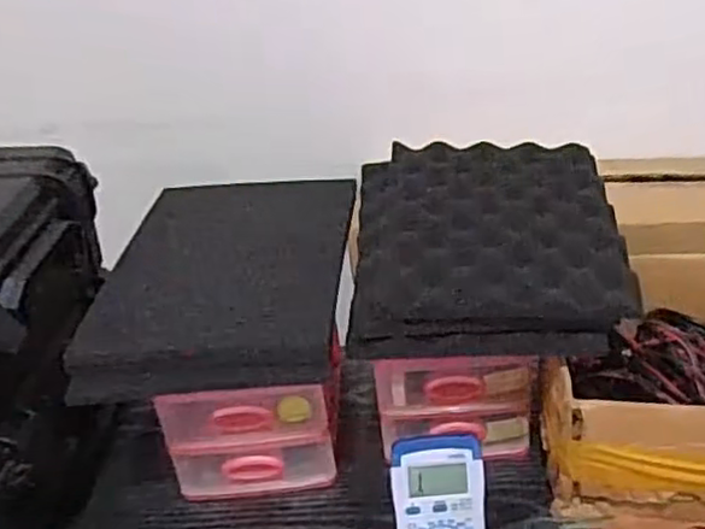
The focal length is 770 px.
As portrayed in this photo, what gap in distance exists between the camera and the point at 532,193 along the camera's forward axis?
2.171 ft

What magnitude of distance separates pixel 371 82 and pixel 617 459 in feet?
3.583

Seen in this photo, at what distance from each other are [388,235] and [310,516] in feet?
0.803

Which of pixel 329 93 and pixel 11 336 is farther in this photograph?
pixel 329 93

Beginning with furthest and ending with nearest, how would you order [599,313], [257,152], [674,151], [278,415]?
[257,152]
[674,151]
[278,415]
[599,313]

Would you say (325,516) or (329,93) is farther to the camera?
(329,93)

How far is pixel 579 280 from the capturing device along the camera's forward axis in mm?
553

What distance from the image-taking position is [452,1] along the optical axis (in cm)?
147.5

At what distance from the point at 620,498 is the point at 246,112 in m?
1.063

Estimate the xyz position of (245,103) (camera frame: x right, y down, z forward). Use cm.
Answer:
(-18.6, -29.5, 145.5)

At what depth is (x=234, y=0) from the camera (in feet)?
4.636

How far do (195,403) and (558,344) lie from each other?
11.76 inches

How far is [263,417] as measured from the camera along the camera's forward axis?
0.641 meters

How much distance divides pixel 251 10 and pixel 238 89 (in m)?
0.145

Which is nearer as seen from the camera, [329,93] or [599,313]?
[599,313]

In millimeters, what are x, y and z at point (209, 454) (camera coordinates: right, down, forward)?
(-116, 160, 684)

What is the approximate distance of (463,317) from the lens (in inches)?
21.50

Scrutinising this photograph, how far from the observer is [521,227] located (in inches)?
24.32

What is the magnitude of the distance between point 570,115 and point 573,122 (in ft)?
0.049

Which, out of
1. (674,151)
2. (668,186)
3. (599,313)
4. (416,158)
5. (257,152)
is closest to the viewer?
(599,313)

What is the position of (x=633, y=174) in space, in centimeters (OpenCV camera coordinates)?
(40.7, -13.2, 106.5)

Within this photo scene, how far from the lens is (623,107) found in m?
1.390

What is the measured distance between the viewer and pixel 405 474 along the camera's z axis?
1.862 ft
